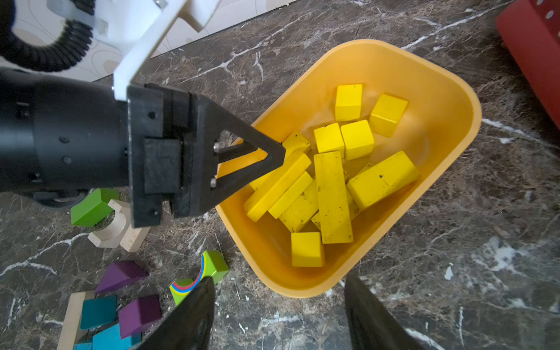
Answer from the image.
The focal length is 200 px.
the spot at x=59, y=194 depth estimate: 4.1 in
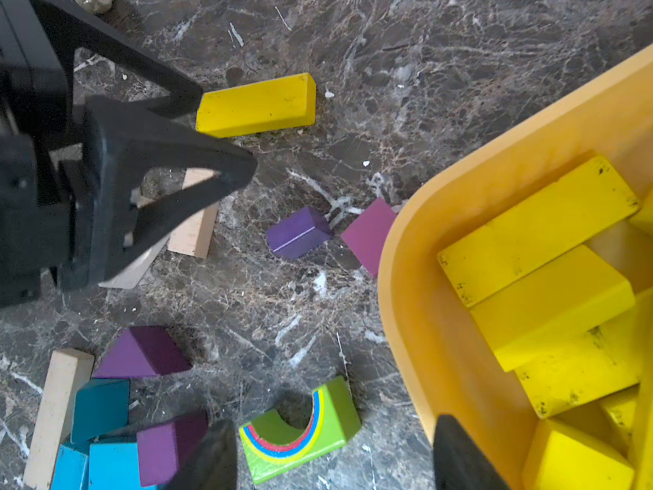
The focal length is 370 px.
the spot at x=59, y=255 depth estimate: 4.7 in
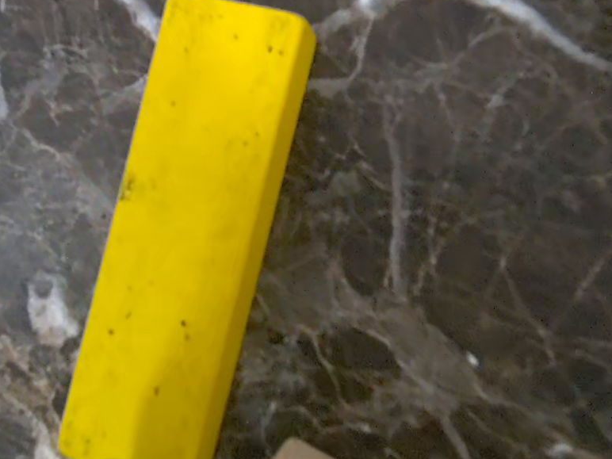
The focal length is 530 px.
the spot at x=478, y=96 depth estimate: 4.1 in
